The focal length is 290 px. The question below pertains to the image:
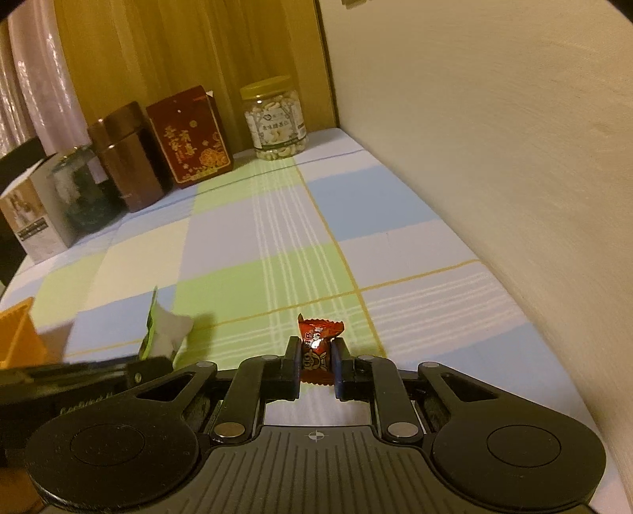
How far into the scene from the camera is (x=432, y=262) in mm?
250

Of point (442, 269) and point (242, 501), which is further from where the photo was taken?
point (442, 269)

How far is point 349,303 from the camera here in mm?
237

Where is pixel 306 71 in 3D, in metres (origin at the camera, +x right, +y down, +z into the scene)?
(-0.013, -0.391, 0.474)

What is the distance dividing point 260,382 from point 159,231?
39.0 cm

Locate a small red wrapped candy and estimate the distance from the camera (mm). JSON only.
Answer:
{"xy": [318, 348], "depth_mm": 133}

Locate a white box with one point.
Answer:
(30, 221)

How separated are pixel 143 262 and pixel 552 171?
0.431 meters

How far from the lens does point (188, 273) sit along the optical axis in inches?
12.03

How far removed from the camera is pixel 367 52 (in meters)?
0.313

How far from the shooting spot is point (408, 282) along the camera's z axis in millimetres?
239

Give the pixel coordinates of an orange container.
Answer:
(17, 335)

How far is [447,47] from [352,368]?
0.823ft

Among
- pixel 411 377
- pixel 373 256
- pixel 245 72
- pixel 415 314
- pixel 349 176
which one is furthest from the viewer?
pixel 245 72

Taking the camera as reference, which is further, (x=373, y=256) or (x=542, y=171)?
(x=373, y=256)

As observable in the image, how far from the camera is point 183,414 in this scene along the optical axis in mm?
60

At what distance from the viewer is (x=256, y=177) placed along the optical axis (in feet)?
1.460

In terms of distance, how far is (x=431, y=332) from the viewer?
0.201 meters

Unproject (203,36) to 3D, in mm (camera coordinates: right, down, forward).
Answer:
(-200, -432, 380)

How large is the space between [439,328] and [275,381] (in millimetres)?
155
